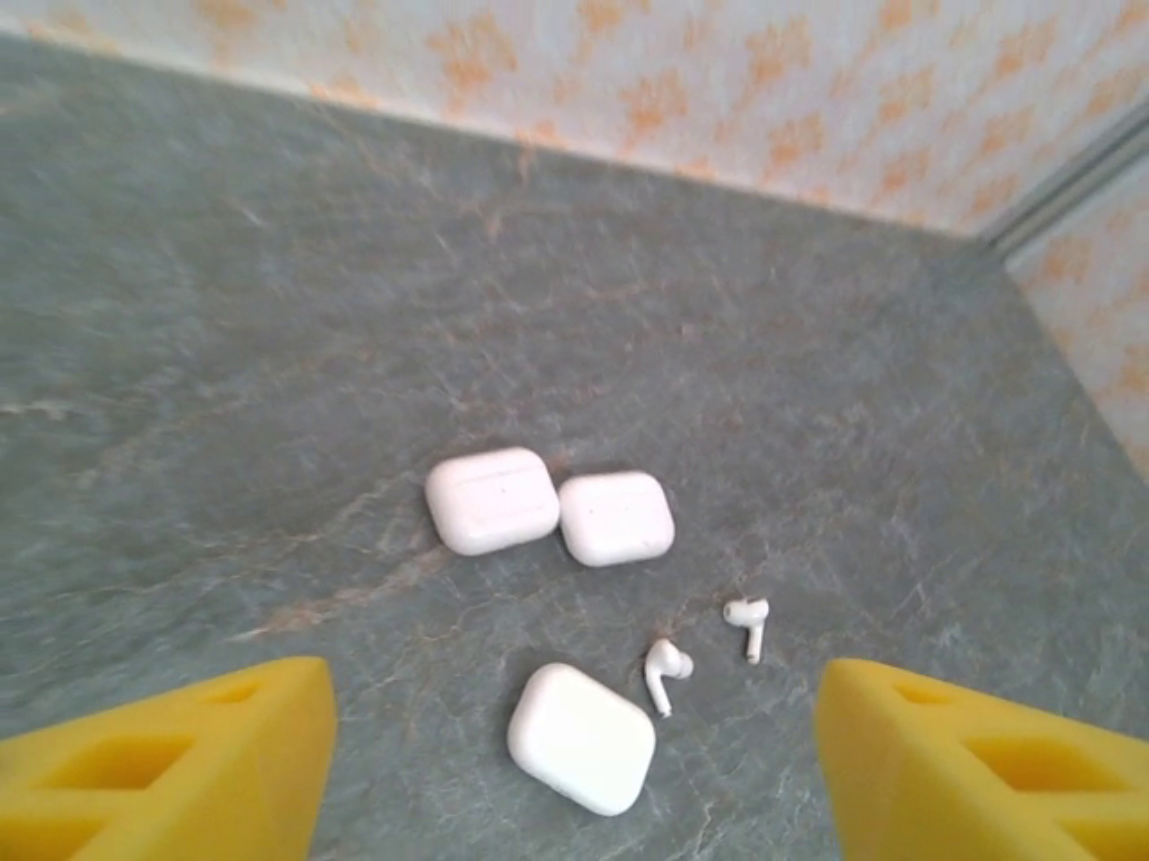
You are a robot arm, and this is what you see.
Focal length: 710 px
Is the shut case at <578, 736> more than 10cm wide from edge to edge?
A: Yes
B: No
B
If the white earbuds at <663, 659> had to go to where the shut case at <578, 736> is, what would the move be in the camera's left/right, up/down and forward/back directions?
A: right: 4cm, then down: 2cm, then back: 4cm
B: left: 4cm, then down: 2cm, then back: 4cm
B
